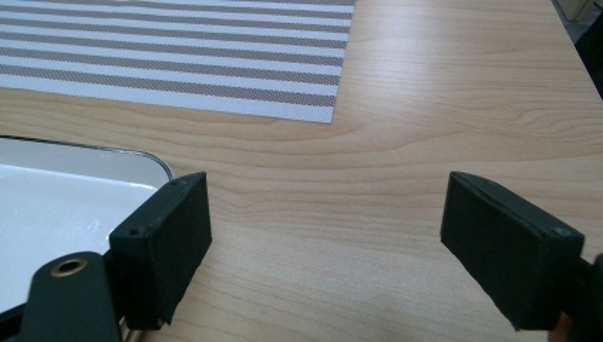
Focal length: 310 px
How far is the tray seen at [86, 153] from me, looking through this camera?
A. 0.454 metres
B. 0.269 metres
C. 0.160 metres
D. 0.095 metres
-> C.
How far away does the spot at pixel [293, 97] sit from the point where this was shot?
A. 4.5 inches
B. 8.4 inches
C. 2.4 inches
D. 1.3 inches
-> B.
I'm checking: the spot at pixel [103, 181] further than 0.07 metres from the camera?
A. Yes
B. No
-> A.
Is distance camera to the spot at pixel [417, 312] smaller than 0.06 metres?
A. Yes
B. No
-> B.
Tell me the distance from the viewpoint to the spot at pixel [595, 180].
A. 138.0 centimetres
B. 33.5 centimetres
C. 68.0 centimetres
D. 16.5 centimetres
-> D.
